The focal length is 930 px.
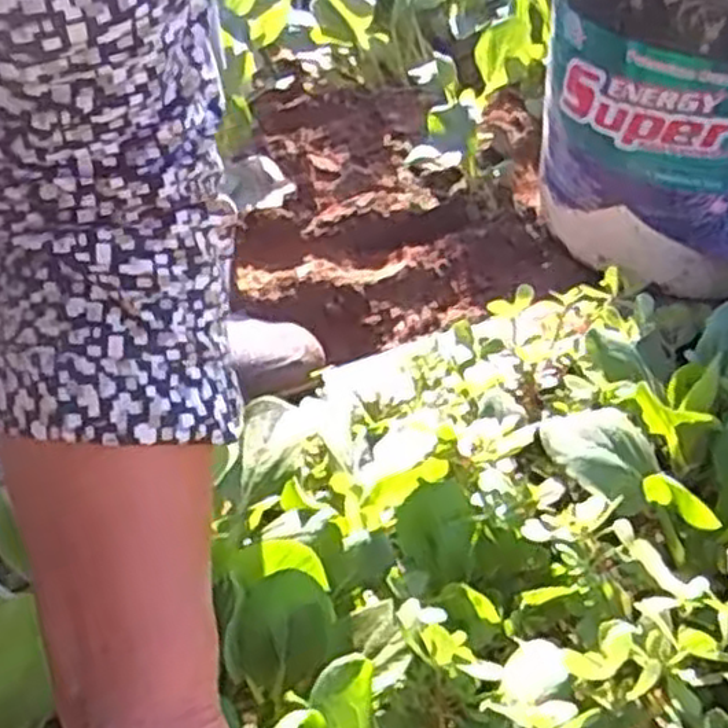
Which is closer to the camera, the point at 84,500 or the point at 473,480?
the point at 84,500

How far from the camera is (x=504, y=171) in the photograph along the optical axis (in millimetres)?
893

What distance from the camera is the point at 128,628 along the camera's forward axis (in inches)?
13.33

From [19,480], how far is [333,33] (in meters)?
0.755

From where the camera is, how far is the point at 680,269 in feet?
2.557

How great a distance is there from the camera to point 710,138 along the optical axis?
2.253ft

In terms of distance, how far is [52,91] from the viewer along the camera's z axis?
0.298 metres

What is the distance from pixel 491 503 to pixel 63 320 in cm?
23.8

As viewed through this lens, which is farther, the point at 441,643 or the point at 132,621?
the point at 441,643

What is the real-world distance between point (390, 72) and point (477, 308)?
15.12 inches

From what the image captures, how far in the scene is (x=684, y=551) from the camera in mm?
545

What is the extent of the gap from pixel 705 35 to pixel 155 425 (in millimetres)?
502

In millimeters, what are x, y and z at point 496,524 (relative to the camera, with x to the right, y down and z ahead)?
(70, 83, 482)

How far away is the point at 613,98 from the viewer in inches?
27.94

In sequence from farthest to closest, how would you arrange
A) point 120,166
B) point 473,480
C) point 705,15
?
point 705,15 → point 473,480 → point 120,166

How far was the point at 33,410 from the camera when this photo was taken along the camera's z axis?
352mm

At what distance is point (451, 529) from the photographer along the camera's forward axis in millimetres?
474

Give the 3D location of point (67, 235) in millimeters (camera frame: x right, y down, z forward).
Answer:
(-105, -46, 339)

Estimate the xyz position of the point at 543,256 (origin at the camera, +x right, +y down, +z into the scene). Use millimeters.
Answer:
(167, -100, 846)

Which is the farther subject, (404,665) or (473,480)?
(473,480)

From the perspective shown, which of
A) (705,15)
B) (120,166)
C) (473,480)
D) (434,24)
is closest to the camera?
(120,166)

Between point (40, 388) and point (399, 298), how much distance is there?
48.5 centimetres

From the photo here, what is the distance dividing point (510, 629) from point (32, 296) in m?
0.256
